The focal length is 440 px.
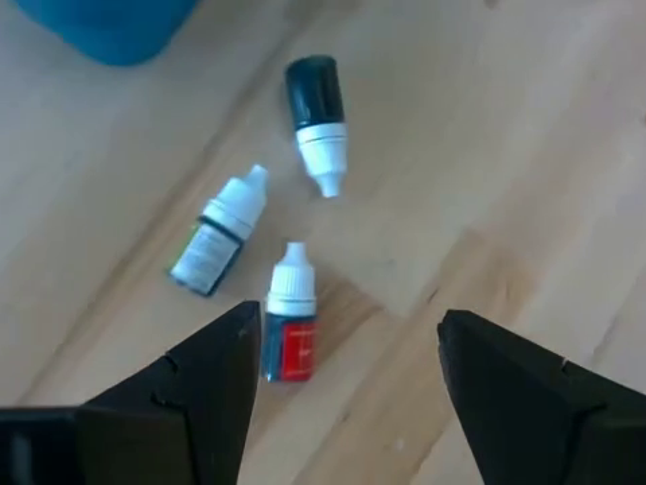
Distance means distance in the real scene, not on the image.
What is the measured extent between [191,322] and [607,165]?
211mm

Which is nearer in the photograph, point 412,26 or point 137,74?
point 137,74

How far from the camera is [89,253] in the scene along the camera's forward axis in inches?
6.15

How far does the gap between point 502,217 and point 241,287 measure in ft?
0.401

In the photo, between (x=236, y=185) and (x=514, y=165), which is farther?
(x=514, y=165)

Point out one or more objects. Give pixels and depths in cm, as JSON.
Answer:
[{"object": "dark label", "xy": [315, 92], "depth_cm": 16.0}]

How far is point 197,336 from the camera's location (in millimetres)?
83

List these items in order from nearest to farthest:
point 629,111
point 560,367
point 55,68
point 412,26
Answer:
point 560,367, point 55,68, point 412,26, point 629,111

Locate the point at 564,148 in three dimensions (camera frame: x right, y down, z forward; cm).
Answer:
(11.7, -4.5, 21.2)

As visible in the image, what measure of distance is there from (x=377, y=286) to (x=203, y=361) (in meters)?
0.121

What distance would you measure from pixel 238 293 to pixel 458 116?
0.124m

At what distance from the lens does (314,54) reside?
181mm

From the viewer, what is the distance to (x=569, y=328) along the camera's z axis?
0.688 ft

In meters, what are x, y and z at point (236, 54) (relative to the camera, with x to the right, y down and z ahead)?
(-0.035, -0.075, 0.172)

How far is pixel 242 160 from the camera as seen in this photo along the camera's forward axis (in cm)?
17.1

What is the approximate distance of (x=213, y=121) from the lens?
0.555 ft

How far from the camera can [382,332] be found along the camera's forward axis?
0.185m

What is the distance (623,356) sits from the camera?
8.56 inches
